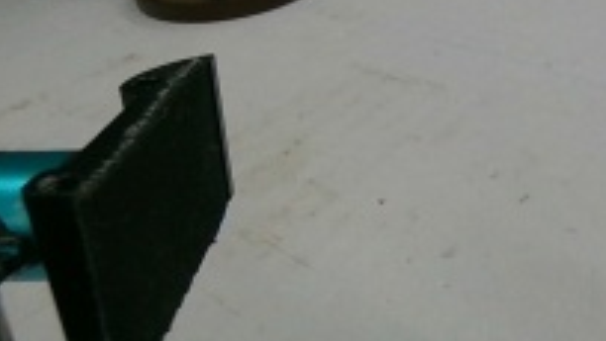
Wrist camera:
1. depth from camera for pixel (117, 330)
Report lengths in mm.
Around 76 millimeters.
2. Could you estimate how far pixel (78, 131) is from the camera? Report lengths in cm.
27.1 centimeters.
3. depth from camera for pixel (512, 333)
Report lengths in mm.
Roughly 154 millimeters from the viewpoint.
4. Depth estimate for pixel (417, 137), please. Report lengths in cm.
22.8 centimeters or so.
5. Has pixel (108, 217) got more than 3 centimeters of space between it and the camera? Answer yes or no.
Yes.
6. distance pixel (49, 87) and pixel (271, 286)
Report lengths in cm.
I'd say 17.6 centimeters.
